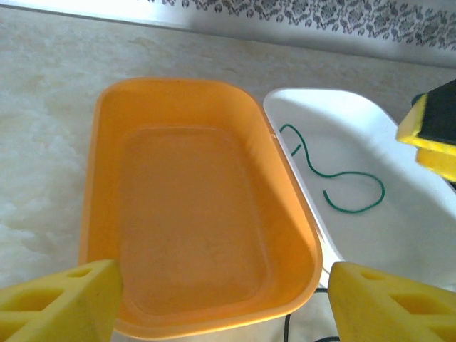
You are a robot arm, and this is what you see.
Distance between end-effector fingertips and the orange tray at (96, 178)? A rough figure will do.

15 centimeters

